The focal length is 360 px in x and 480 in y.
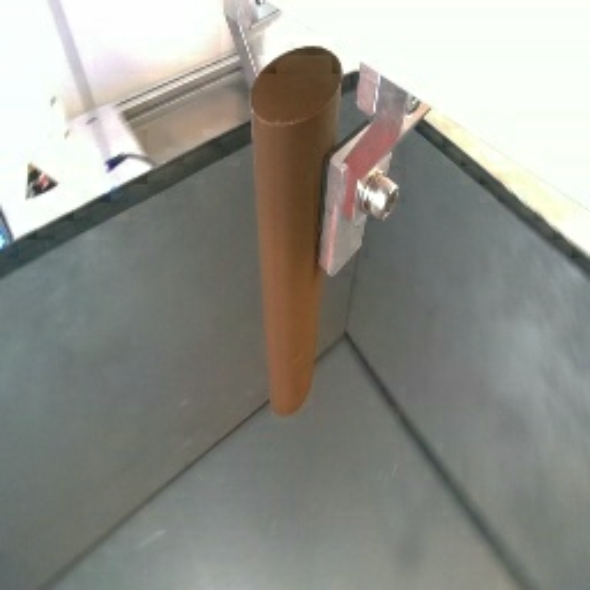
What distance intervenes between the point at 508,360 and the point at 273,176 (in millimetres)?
345

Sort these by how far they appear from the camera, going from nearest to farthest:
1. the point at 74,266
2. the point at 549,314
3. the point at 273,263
the point at 273,263, the point at 74,266, the point at 549,314

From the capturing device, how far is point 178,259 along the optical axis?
0.36 meters

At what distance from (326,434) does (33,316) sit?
30.4 cm

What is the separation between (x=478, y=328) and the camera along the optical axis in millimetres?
380

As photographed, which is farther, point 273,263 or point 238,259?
point 238,259

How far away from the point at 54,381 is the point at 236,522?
0.664 ft

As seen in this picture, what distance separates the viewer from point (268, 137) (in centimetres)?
10.6

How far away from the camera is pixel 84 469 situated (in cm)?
34.3

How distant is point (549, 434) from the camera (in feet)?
1.11

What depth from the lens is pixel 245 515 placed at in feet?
1.23

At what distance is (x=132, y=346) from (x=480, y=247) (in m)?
0.37

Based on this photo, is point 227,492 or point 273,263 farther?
point 227,492

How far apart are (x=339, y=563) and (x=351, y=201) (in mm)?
331

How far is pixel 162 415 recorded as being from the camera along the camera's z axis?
1.216 feet

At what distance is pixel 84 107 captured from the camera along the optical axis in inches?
28.78

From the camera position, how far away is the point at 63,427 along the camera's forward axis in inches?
13.04

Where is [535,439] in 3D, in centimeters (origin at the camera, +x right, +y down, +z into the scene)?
(24.0, 10.3, 34.5)

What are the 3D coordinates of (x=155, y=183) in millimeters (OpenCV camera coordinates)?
(-132, -86, 359)

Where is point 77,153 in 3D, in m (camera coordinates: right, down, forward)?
(-0.271, -0.139, 0.460)

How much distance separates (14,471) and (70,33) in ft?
2.13

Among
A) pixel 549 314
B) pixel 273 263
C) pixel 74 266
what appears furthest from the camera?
pixel 549 314

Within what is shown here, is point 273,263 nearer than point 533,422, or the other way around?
point 273,263
